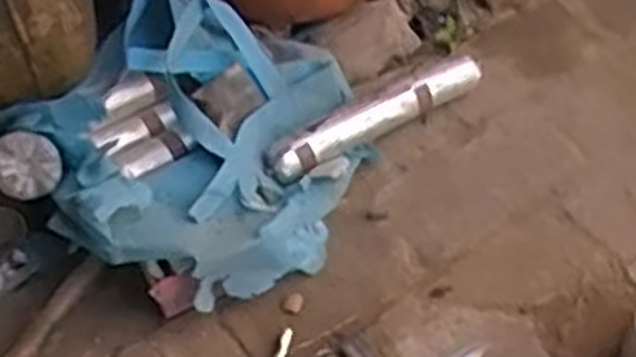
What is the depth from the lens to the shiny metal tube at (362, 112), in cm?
106.7
